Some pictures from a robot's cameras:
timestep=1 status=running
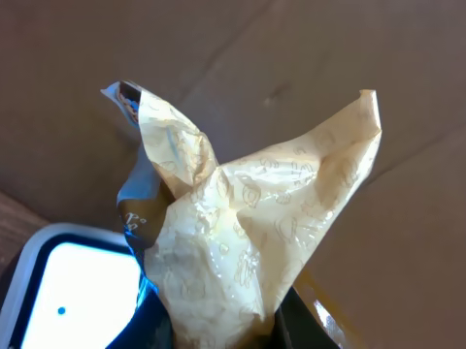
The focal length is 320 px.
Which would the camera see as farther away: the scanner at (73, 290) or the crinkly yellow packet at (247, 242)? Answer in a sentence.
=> Comparing the crinkly yellow packet at (247, 242) and the scanner at (73, 290), the more distant object is the scanner.
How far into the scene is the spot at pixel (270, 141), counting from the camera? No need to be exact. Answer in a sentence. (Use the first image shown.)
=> The spot at pixel (270, 141) is at a depth of 23 centimetres.
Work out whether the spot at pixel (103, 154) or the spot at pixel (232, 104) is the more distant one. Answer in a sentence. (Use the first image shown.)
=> Between the spot at pixel (103, 154) and the spot at pixel (232, 104), the one lying at greater depth is the spot at pixel (103, 154).
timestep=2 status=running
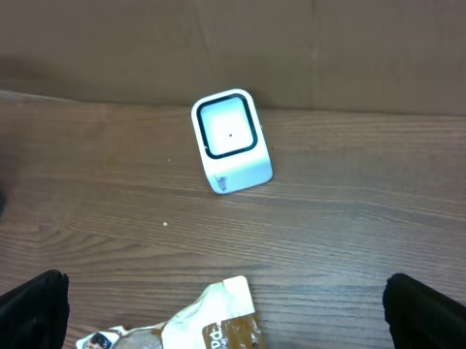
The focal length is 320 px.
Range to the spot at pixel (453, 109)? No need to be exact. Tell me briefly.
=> The spot at pixel (453, 109) sits 44 centimetres from the camera.
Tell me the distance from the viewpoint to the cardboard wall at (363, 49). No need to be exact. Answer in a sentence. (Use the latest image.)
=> From the lens, the cardboard wall at (363, 49) is about 39 centimetres away.
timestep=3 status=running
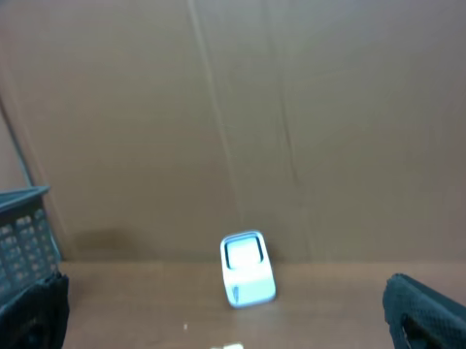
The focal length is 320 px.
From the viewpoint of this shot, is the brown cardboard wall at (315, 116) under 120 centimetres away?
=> yes
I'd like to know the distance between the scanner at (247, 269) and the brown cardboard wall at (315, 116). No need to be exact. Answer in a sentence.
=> A straight line from the scanner at (247, 269) to the brown cardboard wall at (315, 116) would be 31 centimetres long.
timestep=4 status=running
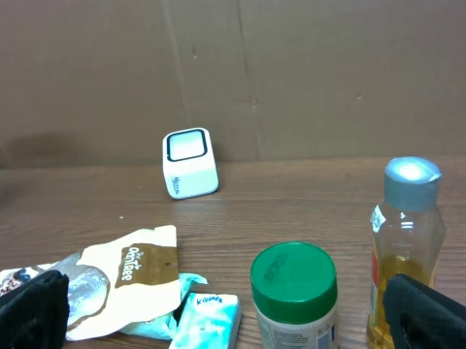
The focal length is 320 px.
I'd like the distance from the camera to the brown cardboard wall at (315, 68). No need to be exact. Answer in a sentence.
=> Relative to the camera, the brown cardboard wall at (315, 68) sits at a depth of 54 centimetres.
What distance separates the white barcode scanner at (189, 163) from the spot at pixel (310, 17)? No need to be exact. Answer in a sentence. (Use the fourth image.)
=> In the real scene, the white barcode scanner at (189, 163) and the spot at pixel (310, 17) are separated by 31 centimetres, point to point.
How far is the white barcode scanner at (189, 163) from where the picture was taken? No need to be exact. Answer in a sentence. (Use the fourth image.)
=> The image puts the white barcode scanner at (189, 163) at a depth of 54 centimetres.
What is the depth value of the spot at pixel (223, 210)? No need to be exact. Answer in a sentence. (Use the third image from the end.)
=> The spot at pixel (223, 210) has a depth from the camera of 46 centimetres.
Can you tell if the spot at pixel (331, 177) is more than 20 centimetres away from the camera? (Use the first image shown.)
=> no
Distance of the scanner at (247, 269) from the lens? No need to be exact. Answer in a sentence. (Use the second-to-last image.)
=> The image puts the scanner at (247, 269) at a depth of 58 centimetres.
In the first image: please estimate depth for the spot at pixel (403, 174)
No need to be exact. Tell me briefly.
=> The depth of the spot at pixel (403, 174) is 23 centimetres.
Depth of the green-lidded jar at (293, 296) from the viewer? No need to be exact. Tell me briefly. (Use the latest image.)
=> The green-lidded jar at (293, 296) sits 22 centimetres from the camera.
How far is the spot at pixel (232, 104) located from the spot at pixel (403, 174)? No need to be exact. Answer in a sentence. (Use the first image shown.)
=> The actual distance between the spot at pixel (232, 104) and the spot at pixel (403, 174) is close to 13 centimetres.
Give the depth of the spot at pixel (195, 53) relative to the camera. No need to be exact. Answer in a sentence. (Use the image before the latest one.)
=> The spot at pixel (195, 53) has a depth from the camera of 64 centimetres.
